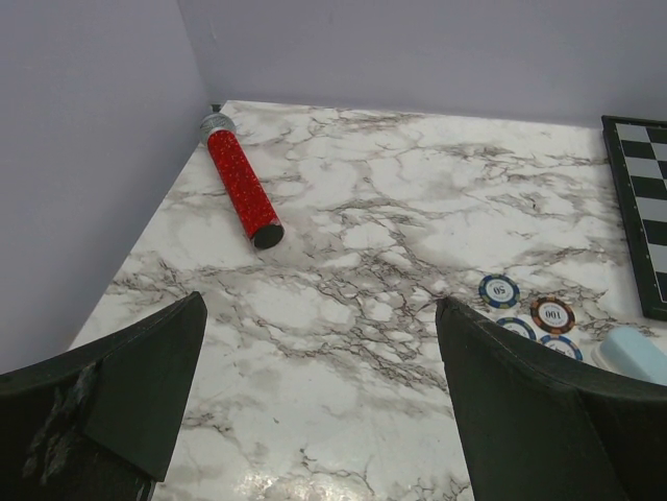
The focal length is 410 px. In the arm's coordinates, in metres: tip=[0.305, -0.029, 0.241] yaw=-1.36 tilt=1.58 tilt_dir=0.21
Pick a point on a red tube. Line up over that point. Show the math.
Red tube: at (261, 221)
Where the gripper would land: (336, 463)
Gap right in the image ≈ -0.078 m
Gap up in the image ≈ 0.228 m
Image right, in the arm's axes = (cos(yaw), sin(yaw)) = (cos(-1.36), sin(-1.36)) = (0.209, -0.978)
Image up, in the arm's axes = (-sin(yaw), cos(yaw)) = (0.978, 0.209)
Move = gap right × image right + gap up × image up = -0.078 × (0.209, -0.978) + 0.228 × (0.978, 0.209) = (0.207, 0.124) m
Target = tip + move = (0.305, -0.029) + (0.207, 0.124) = (0.512, 0.095) m
Distance to move = √(0.207² + 0.124²) = 0.241 m
Lined up already (within 0.02 m)? 0.241 ≥ 0.02, so no
